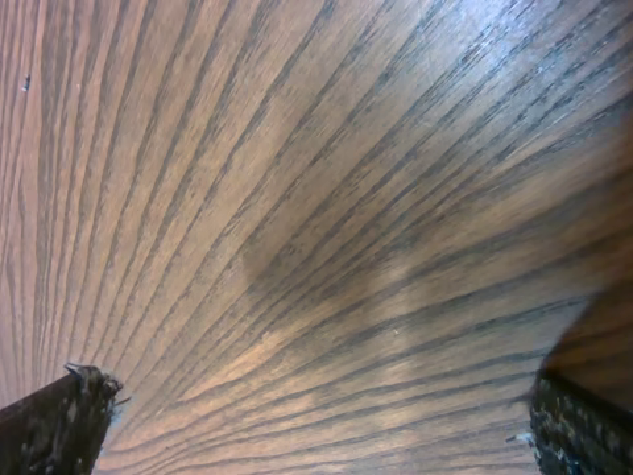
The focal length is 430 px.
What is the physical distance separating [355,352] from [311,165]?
0.182ft

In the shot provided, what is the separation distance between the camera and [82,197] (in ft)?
0.558

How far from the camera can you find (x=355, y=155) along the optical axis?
96mm

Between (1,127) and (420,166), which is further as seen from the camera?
(1,127)

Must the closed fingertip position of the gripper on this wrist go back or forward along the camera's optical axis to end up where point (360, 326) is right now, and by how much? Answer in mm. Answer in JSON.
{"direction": "forward", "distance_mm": 23}

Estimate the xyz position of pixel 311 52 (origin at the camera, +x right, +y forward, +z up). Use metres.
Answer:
(-0.001, 0.092, 0.040)

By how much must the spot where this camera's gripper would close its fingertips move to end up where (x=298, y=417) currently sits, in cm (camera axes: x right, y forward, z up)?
(-0.9, 5.8, -3.0)

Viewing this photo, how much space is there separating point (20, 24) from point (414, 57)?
0.138 meters

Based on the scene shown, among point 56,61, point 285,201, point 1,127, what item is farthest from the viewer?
point 1,127

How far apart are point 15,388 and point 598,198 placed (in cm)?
44.0

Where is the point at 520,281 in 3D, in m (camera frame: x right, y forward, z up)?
(0.043, 0.088, -0.009)

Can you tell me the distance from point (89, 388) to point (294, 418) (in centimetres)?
8.7

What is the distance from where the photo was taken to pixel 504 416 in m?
0.104

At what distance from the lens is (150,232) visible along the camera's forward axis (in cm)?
15.4

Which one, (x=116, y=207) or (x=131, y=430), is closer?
(x=116, y=207)

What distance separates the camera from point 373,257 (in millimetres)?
105

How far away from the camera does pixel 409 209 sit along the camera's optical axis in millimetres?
95

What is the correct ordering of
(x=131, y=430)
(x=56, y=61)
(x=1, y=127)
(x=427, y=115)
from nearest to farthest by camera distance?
(x=427, y=115) → (x=56, y=61) → (x=1, y=127) → (x=131, y=430)

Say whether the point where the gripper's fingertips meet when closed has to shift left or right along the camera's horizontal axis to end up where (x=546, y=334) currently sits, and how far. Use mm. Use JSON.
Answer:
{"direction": "right", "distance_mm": 46}

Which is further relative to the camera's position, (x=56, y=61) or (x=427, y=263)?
(x=56, y=61)

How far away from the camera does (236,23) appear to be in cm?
9.9

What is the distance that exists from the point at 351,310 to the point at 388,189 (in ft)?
0.125

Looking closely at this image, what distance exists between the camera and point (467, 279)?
0.308 feet

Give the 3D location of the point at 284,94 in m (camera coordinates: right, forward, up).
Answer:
(-0.007, 0.100, 0.033)

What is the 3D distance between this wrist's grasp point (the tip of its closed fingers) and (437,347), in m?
0.031

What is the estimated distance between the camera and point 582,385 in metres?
0.090
